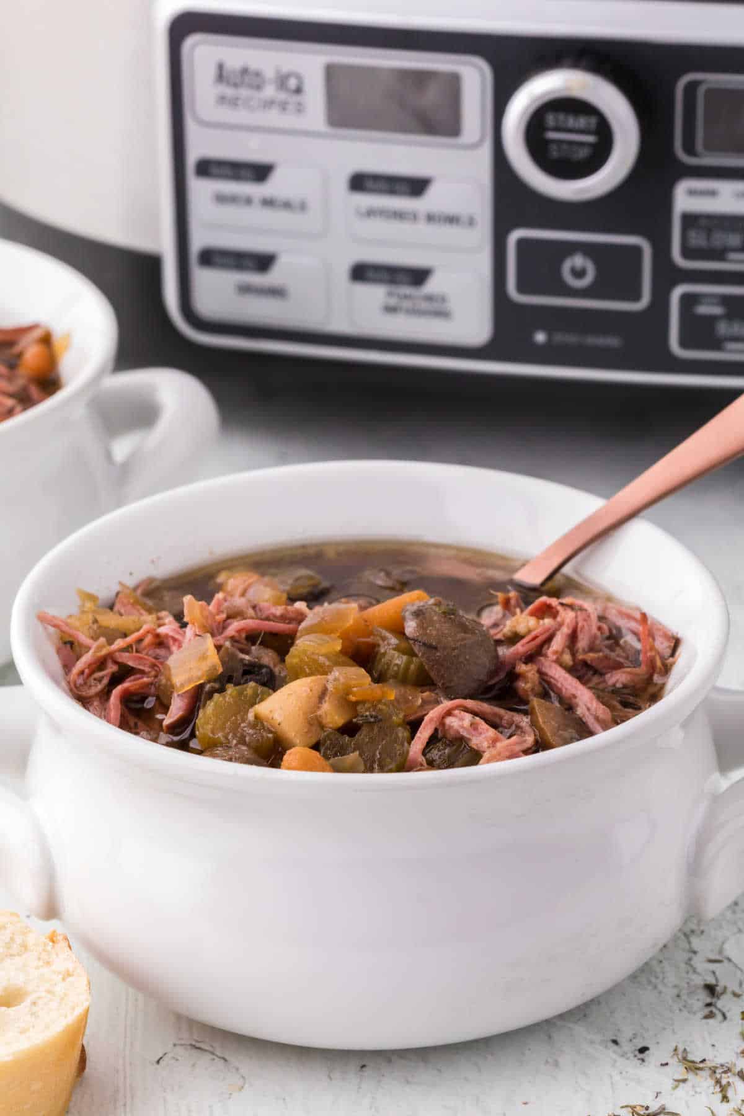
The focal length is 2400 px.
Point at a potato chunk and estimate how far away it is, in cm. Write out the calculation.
Location: (294, 712)
Opposite edges: (279, 740), (323, 674)
Apparent size = √((323 − 279)² + (740 − 674)²) = 79 px
Real size ≈ 1.5 cm
Distance = focal length × real size / apparent size = 2400 × 1.5 / 79 = 45.6 cm
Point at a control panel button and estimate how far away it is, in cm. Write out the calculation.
Location: (578, 269)
Opposite edges: (506, 262), (649, 276)
Apparent size = √((649 − 506)² + (276 − 262)²) = 144 px
Real size ≈ 3.5 cm
Distance = focal length × real size / apparent size = 2400 × 3.5 / 144 = 58.3 cm
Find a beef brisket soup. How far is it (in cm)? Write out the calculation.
Location: (361, 658)
Opposite edges: (61, 658), (673, 662)
Apparent size = √((673 − 61)² + (662 − 658)²) = 612 px
Real size ≈ 11.9 cm
Distance = focal length × real size / apparent size = 2400 × 11.9 / 612 = 46.7 cm
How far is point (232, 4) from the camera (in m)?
0.57
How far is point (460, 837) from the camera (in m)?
0.42
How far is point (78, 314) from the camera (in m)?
0.59
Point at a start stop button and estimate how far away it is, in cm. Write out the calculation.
Location: (570, 134)
Opposite edges: (508, 104), (632, 164)
Apparent size = √((632 − 508)² + (164 − 104)²) = 138 px
Real size ≈ 3.2 cm
Distance = focal length × real size / apparent size = 2400 × 3.2 / 138 = 55.7 cm
